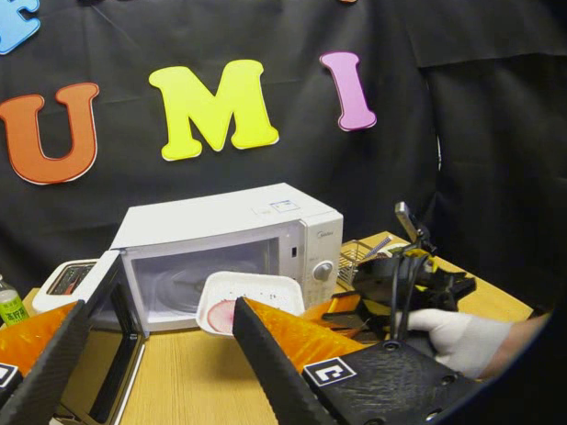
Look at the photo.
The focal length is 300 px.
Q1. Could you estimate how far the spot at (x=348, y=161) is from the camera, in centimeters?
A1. Approximately 89.6 cm.

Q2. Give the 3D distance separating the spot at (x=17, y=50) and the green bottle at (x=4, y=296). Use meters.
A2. Approximately 0.725 m.

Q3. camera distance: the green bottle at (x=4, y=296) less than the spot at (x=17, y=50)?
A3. Yes.

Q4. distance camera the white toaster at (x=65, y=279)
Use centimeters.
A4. Approximately 40.8 cm.

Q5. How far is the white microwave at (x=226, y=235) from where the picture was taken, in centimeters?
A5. Approximately 43.7 cm.

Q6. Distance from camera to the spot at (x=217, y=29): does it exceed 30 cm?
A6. Yes.

